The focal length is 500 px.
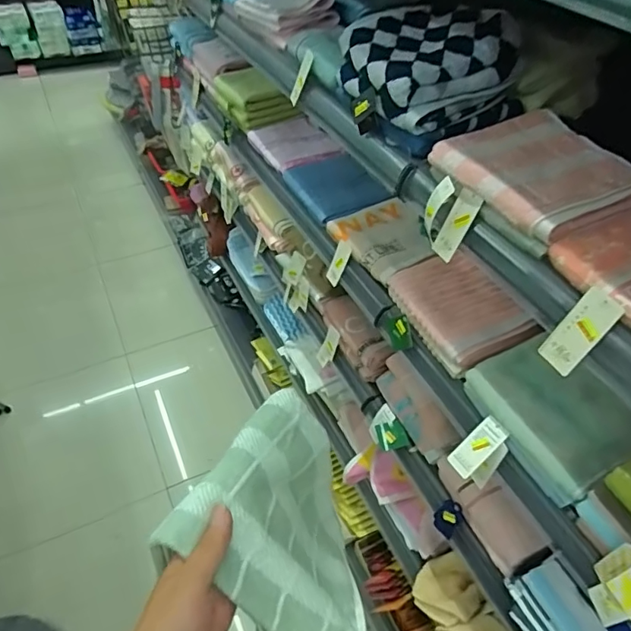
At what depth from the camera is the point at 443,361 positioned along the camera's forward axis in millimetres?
698

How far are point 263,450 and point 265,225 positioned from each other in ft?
2.87

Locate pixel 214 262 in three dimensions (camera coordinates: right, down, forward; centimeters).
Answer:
(-42.3, -22.2, 210.3)

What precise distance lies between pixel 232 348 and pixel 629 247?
71.40 inches

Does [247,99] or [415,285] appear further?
[247,99]

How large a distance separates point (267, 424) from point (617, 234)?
36.6cm

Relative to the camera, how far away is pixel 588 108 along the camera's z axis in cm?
70.2

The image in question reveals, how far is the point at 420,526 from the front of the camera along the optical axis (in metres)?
1.04

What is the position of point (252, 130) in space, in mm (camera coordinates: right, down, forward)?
(-145, -425, 1160)

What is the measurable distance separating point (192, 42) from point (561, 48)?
1039 mm

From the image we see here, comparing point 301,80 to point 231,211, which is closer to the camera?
point 301,80

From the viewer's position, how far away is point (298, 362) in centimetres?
131.3

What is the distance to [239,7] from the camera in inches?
35.78

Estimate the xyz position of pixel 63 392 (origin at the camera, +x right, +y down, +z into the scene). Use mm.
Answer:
(-974, 300, 1926)

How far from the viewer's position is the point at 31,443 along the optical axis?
1835 millimetres

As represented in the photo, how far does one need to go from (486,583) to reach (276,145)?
91.2cm

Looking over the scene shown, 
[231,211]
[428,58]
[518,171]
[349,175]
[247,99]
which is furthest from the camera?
[231,211]

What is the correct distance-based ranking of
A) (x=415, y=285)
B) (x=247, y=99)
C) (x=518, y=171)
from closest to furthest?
(x=518, y=171)
(x=415, y=285)
(x=247, y=99)

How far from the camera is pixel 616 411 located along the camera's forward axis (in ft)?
2.00

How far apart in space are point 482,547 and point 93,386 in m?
1.65

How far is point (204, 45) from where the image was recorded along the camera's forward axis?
1.35m

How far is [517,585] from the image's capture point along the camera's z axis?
68.8 centimetres
